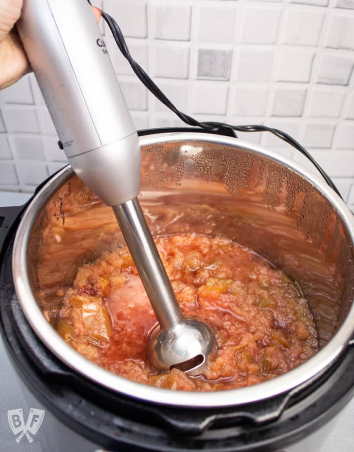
Query: How far into the scene is the liquid in pot at <202, 293>, counting from the camera? Measure in cm. Tell me briefly.
Result: Around 52 cm.
Query: Distance, the black power cord at <196, 122> to the liquid in pot at <202, 293>? Measure in cm. Answer in a sentence.
Result: The distance is about 14 cm.
Query: What's the distance to the spot at <88, 367> from the camera position? Measure in cm. Answer in a sentence.
Result: It's roughly 36 cm from the lens.
